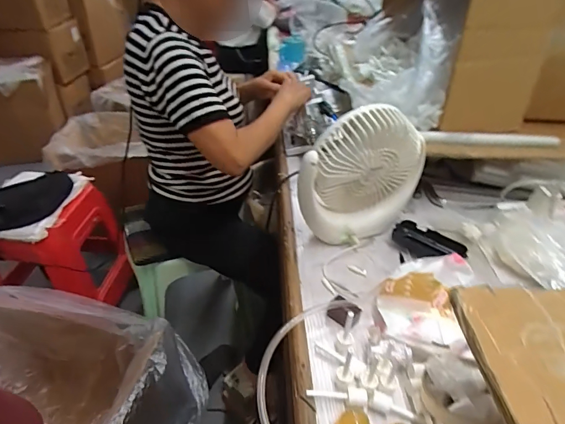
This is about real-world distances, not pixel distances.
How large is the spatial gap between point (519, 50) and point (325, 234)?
429mm

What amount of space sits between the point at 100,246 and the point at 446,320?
134.0 cm

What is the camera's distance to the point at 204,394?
0.870m

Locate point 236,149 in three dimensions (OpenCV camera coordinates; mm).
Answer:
(-88, -119, 749)

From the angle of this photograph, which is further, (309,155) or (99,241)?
(99,241)

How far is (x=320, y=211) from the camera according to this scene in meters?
0.611

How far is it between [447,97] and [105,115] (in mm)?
1525

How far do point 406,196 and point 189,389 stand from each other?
607mm

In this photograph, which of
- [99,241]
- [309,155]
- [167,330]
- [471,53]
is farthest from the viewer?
[99,241]

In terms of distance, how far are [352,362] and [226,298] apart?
103.0 cm

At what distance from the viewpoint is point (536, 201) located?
0.669m

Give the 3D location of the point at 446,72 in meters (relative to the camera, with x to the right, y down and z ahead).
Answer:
(0.261, -0.222, 0.643)

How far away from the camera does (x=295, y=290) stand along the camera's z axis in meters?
0.558

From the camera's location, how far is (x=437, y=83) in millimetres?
653

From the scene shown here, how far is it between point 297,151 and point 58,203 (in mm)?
741

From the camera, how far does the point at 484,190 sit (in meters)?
0.792

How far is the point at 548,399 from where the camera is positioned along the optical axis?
28.6 cm

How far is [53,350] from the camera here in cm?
88.4

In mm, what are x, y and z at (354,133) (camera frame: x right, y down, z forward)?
(99, -109, 555)

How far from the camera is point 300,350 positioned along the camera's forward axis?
1.546 feet

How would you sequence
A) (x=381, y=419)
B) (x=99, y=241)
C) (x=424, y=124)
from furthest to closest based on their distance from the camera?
(x=99, y=241), (x=424, y=124), (x=381, y=419)

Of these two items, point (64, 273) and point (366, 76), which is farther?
point (64, 273)

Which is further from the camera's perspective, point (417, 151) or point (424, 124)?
point (424, 124)
